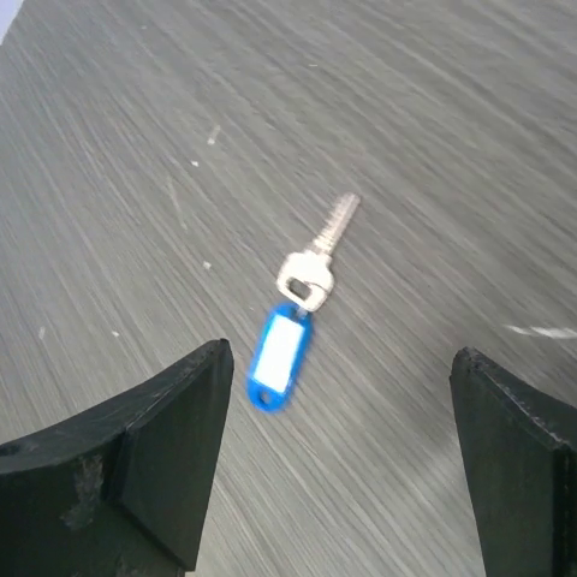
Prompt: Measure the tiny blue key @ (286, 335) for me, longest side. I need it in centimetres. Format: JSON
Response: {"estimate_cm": 4.8}

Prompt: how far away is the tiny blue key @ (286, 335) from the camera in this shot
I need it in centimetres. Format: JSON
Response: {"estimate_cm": 22.0}

